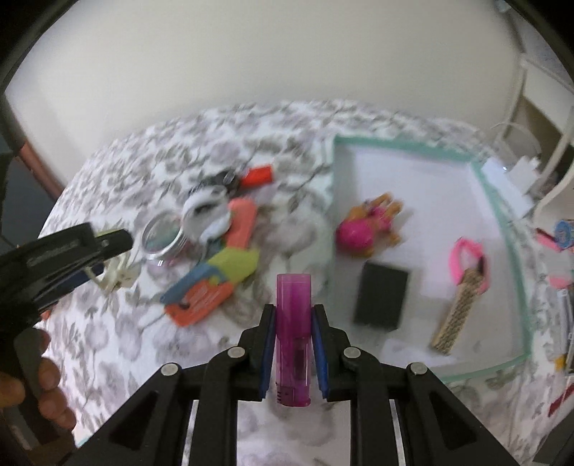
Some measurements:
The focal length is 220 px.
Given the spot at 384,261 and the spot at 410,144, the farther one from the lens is the spot at 410,144.
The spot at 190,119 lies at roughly 42.8 cm from the camera.
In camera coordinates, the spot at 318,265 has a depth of 21.7 cm.
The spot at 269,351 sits 8.7 cm from the camera.
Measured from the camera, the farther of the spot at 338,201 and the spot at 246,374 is the spot at 338,201.
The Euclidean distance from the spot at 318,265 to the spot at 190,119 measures 48.3 cm.
